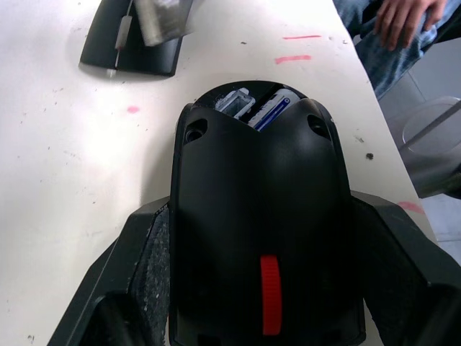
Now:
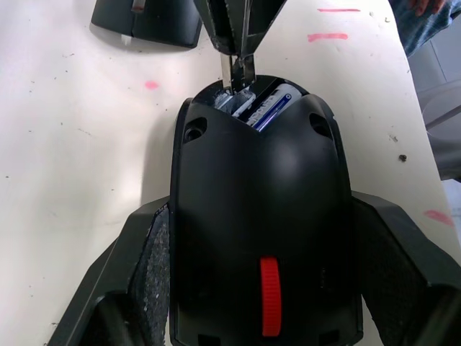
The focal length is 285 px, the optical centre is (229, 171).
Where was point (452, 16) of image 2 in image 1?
[423, 50]
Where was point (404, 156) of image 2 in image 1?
[371, 154]
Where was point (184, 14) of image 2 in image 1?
[162, 48]
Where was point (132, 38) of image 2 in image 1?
[116, 71]
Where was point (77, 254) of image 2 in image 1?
[58, 264]
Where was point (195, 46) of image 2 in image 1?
[173, 74]
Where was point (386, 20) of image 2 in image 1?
[344, 42]
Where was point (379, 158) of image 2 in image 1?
[348, 158]
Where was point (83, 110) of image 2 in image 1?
[70, 135]
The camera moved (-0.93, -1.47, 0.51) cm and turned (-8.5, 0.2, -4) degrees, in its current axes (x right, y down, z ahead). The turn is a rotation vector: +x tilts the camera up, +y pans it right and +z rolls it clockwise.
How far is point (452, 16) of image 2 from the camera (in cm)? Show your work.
Same point in image 1: (423, 50)
Lens distortion: too large to triangulate
Depth ≈ 60.8 cm
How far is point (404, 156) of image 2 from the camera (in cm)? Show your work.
Same point in image 1: (371, 154)
Lens distortion: small
Without the rotation = (371, 154) rotated by (8.5, -0.2, 4) degrees = (375, 121)
Shift in y = 121 - 156 = -35 px
Pixels from centre = 121 - 171 = -50 px
Depth = (focal length × move down - pixels from centre × move ahead) / shift = (285 × (-1.47) - (-50) × 0.51) / (-35) = (-418.95 - (-25.5)) / (-35) = -393.45 / (-35) = 11.2 cm
